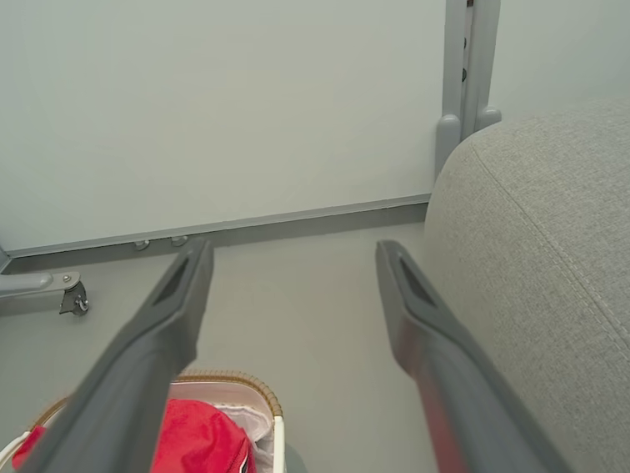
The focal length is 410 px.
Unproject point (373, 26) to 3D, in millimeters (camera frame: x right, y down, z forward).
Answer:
(90, -321, 616)

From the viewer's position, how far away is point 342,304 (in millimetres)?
713

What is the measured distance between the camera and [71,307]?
0.731 metres

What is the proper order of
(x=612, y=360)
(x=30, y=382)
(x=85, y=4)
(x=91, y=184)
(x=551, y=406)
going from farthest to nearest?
(x=91, y=184), (x=30, y=382), (x=85, y=4), (x=551, y=406), (x=612, y=360)

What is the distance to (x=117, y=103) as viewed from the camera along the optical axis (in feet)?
2.160

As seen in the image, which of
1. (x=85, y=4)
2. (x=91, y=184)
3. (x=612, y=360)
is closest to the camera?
(x=612, y=360)

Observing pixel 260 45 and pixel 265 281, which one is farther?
pixel 265 281

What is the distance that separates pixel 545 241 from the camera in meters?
0.316

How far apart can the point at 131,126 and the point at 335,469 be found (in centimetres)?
61.5

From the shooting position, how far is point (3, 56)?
1.956 ft

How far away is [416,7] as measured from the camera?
23.81 inches

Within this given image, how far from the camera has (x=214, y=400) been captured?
0.479 metres

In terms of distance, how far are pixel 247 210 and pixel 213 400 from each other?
40.8cm

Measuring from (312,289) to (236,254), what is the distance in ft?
0.649

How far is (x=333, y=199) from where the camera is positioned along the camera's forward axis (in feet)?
2.628

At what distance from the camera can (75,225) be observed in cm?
80.5

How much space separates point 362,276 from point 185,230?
371 millimetres

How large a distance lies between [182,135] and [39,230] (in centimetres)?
39.9

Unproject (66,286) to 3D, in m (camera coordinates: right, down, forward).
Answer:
(-0.472, 0.096, 0.738)

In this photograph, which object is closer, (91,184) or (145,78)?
(145,78)

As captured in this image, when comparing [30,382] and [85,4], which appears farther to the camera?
[30,382]

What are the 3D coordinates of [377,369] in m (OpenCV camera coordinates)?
(0.090, 0.191, 0.610)

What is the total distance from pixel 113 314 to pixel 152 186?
0.844 feet
